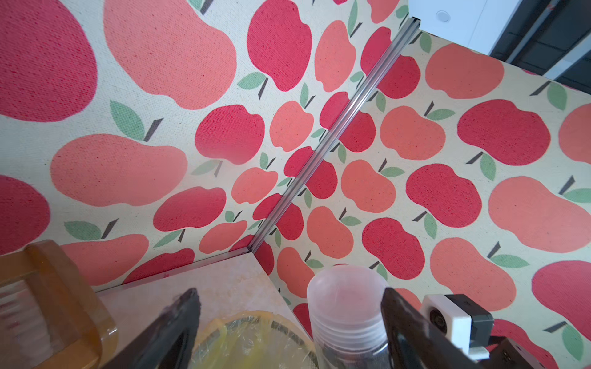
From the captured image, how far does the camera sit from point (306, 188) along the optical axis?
80.4cm

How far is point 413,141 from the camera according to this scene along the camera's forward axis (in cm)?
63.9

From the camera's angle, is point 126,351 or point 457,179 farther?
point 457,179

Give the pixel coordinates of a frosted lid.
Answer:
[347,297]

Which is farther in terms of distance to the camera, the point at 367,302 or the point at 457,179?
the point at 457,179

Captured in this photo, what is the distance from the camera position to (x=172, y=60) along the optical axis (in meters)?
0.299

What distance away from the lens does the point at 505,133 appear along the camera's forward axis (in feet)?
1.760

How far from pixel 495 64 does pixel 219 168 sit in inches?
30.54

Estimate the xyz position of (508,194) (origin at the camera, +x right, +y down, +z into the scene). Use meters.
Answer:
(0.553, 0.033, 0.524)

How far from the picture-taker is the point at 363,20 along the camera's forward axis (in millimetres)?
533

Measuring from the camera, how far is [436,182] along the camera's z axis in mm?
601

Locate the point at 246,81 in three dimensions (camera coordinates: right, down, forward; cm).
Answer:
(-9.1, -18.4, 41.0)

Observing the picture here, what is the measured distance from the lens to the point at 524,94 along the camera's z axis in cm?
52.4

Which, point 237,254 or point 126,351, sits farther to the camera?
point 237,254

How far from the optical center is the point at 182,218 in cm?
50.3

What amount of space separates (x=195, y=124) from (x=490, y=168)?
0.726 metres

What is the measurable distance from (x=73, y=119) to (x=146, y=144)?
9.1 centimetres

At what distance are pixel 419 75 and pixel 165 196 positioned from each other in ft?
2.552
